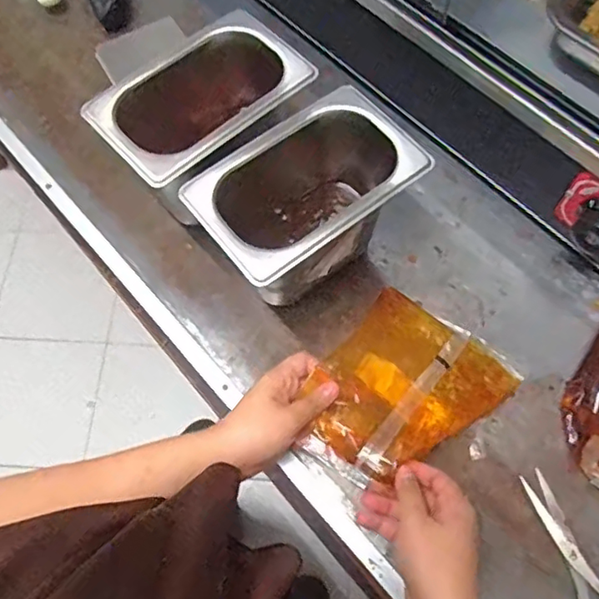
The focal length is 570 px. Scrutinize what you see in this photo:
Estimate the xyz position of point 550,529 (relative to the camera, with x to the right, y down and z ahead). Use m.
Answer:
(0.207, 0.190, 0.473)

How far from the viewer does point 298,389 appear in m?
0.47

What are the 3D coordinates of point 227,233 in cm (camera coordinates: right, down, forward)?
(-5.4, -5.0, 42.8)

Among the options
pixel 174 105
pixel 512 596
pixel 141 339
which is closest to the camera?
pixel 512 596

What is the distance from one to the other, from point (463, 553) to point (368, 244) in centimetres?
29.5

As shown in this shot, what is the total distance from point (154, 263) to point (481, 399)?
34.2 cm

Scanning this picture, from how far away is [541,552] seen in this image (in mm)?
465

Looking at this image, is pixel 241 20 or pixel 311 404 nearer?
pixel 311 404

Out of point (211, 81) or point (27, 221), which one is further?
point (27, 221)

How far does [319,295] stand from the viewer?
556 mm

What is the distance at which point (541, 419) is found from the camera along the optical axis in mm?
513

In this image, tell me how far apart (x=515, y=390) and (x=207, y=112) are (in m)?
0.38

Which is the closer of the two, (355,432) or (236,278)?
(355,432)

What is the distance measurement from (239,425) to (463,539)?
177 mm

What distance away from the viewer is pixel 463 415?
0.50m

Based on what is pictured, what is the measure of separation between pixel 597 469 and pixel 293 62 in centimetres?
43.1

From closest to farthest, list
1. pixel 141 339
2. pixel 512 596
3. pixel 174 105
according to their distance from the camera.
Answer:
1. pixel 512 596
2. pixel 174 105
3. pixel 141 339

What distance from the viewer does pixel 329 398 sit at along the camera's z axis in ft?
1.54

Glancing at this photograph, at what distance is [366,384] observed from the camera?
494mm

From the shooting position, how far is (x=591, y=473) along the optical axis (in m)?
0.48

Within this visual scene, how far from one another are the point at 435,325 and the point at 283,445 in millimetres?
185

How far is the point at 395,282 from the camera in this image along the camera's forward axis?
57.3 centimetres

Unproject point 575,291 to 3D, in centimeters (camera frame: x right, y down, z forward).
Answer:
(27.1, -0.8, 56.3)
